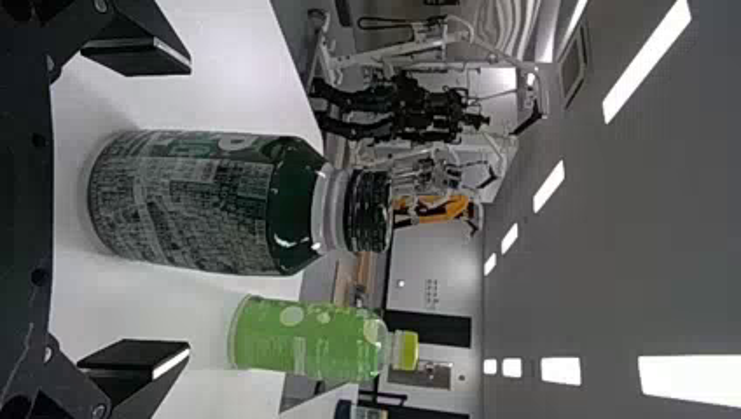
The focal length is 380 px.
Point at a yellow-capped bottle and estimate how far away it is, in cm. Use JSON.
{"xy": [306, 339], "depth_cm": 29.4}
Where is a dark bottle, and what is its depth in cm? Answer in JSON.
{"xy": [187, 201], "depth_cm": 15.7}
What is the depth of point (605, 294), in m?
3.297
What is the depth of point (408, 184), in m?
4.027
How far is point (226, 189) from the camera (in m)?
0.154
